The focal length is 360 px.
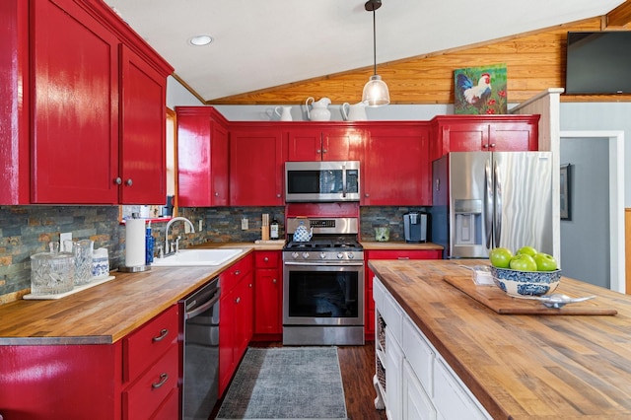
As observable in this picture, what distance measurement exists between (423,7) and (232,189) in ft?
7.89

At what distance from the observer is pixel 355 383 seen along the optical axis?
8.52ft

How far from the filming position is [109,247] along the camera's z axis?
209 centimetres

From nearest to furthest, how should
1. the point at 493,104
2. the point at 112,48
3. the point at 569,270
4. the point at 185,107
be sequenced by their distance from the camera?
the point at 112,48 < the point at 185,107 < the point at 493,104 < the point at 569,270

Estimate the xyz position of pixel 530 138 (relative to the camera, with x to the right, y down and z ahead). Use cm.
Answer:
(214, -71, 355)

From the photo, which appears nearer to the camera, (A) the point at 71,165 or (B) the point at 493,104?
(A) the point at 71,165

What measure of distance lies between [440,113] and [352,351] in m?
2.72

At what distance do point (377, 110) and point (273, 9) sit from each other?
1857 mm

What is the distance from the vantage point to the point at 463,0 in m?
2.94

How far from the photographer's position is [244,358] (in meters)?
3.02

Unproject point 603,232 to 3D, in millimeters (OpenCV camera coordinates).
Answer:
(3303, 254, 4094)

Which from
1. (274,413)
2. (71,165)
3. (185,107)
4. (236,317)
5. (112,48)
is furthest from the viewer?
(185,107)

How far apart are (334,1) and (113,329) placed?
2.48 metres

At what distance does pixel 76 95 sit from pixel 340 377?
7.91 feet

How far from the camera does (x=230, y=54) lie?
295 cm

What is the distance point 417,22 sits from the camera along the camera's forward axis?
3176 mm

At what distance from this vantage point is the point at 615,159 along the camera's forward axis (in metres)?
3.93

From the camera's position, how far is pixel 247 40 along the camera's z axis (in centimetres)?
277

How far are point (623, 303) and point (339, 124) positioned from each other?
2.84m

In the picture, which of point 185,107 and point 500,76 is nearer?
point 185,107

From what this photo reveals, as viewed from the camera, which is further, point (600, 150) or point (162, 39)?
point (600, 150)

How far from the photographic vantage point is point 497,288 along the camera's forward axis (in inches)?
56.2

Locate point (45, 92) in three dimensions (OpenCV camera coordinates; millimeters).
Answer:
(-891, -389, 1181)
